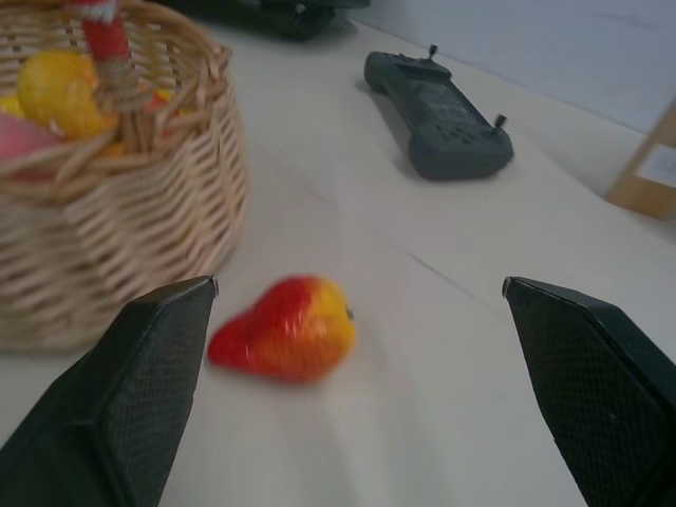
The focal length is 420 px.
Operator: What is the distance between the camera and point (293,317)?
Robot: Approximately 19.0 centimetres.
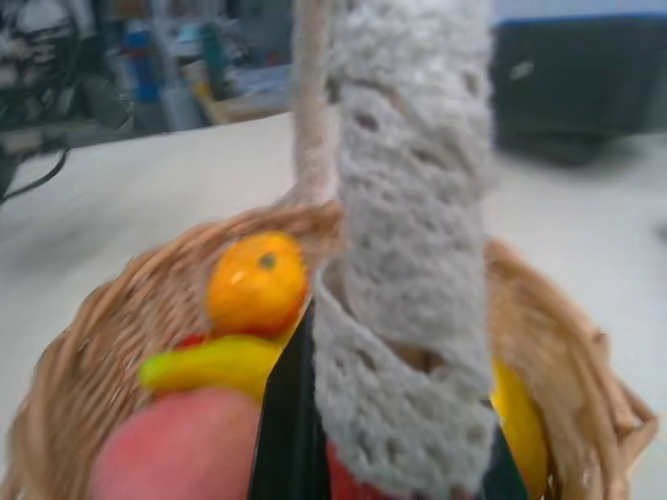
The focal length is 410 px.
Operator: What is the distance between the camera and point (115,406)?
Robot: Approximately 17.3 centimetres.
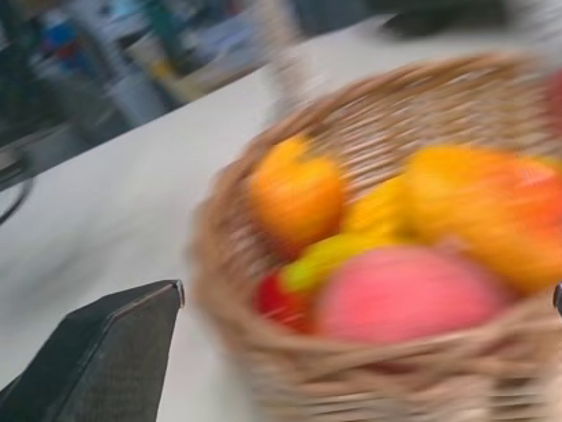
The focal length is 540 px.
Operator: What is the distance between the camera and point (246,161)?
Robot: Approximately 26.1 centimetres.
